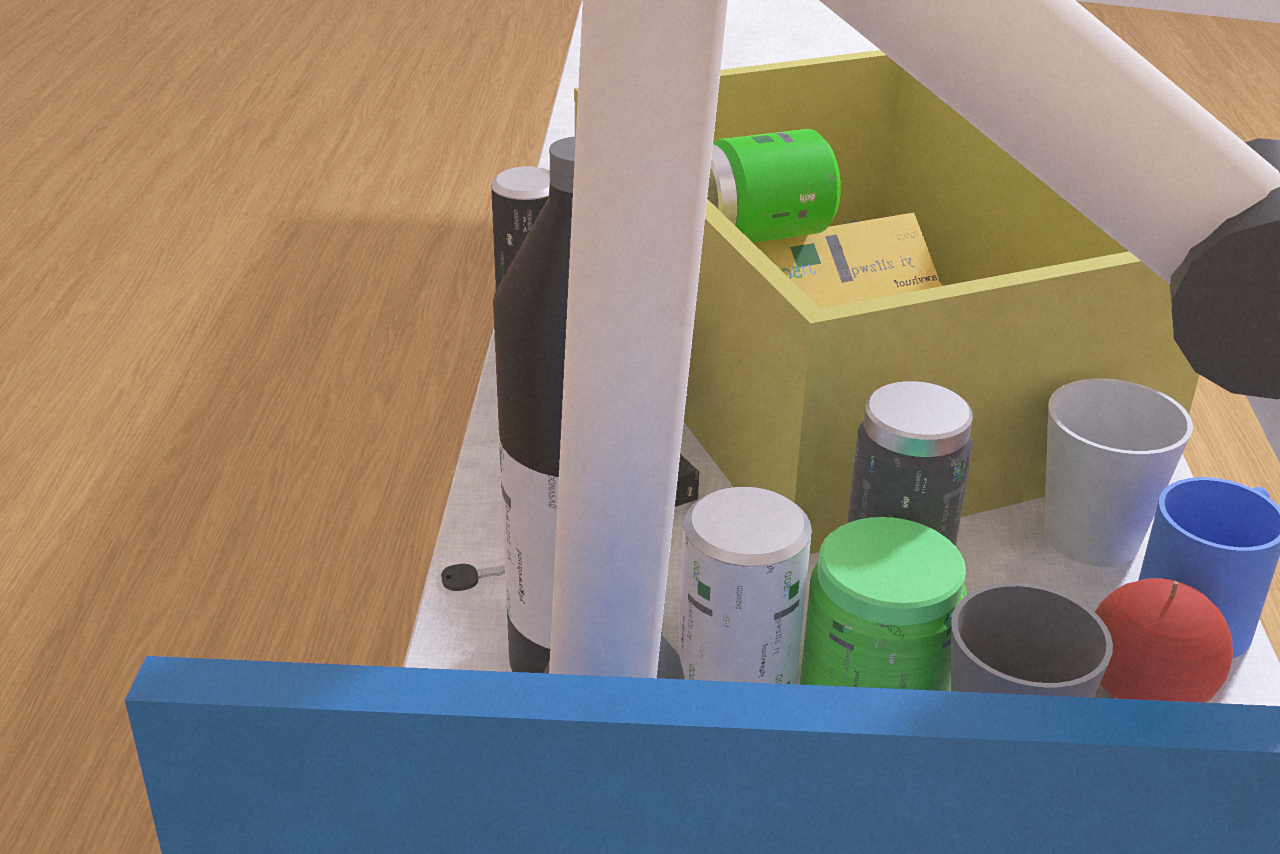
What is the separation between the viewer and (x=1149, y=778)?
0.442 metres

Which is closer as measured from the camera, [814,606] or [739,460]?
[814,606]

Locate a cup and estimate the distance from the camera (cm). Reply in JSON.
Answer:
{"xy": [1103, 480], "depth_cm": 88.0}

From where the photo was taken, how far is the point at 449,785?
1.504ft

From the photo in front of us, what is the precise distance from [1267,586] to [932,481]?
21.3cm

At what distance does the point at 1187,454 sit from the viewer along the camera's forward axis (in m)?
2.215

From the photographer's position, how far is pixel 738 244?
0.916 metres

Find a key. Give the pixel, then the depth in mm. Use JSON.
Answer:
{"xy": [467, 576], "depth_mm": 901}

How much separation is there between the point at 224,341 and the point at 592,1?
2.101 m

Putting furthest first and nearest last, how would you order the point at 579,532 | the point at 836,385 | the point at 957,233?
the point at 957,233 → the point at 836,385 → the point at 579,532

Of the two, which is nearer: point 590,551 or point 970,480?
point 590,551

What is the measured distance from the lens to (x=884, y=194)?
1.291 m

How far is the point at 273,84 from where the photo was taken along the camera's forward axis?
3.471 m

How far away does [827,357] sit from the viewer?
85.0 centimetres

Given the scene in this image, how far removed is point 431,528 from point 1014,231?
111.4 cm

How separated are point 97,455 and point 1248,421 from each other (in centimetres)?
175.9

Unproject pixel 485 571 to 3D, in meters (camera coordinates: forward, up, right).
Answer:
(0.906, -0.089, -0.095)

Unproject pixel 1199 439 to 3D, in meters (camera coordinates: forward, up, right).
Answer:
(2.250, -0.019, 0.858)

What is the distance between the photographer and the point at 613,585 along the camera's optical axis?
0.588 meters
